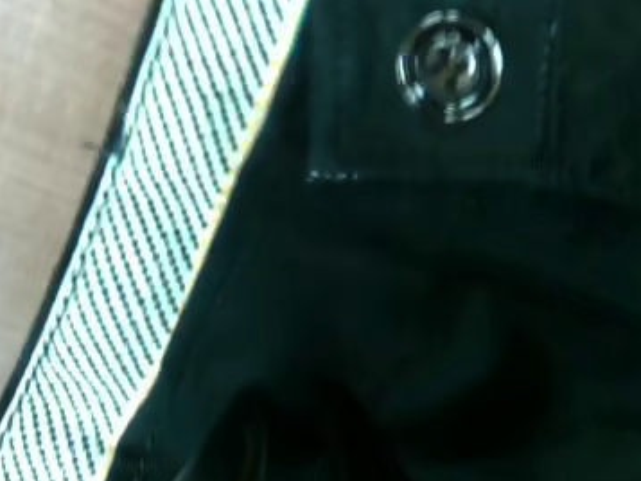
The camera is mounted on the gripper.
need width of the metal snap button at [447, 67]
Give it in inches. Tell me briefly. The width across the metal snap button at [447, 67] works out to 0.6 in.
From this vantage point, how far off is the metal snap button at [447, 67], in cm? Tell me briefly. Measured from the camera, the metal snap button at [447, 67] is 9.0 cm away.
